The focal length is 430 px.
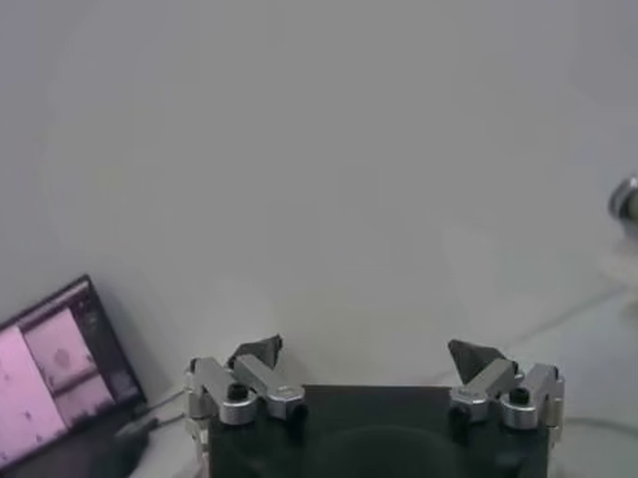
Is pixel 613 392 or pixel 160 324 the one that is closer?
pixel 613 392

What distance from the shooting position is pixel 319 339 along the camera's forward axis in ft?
2.410

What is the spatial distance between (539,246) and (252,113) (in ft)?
1.630

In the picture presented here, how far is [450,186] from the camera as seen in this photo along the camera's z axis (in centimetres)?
65.0

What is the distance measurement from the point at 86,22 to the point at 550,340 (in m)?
0.886

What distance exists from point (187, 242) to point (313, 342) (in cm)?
27.4

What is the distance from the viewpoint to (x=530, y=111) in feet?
2.001

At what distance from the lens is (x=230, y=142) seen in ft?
2.294

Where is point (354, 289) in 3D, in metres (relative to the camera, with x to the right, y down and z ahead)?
(0.059, 0.083, 0.707)

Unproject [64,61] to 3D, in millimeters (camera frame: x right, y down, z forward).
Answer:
(-415, -290, 726)

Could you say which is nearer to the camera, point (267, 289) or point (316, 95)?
point (316, 95)

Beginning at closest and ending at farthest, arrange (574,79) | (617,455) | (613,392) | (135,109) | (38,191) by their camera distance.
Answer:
(617,455) < (613,392) < (574,79) < (135,109) < (38,191)

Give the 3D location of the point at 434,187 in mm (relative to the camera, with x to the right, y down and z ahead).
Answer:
(181, -80, 655)

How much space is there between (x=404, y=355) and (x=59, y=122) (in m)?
0.700

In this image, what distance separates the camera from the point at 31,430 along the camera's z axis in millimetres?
817

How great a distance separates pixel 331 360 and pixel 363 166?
33.3cm

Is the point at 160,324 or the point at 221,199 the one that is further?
the point at 160,324

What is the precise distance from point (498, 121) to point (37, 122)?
0.755m

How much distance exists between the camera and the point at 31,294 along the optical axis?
818mm

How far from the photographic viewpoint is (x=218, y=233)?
2.398 ft

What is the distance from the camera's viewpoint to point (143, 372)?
0.808 meters

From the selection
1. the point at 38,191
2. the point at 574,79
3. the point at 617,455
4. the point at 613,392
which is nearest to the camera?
the point at 617,455

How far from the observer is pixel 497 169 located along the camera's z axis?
2.078ft
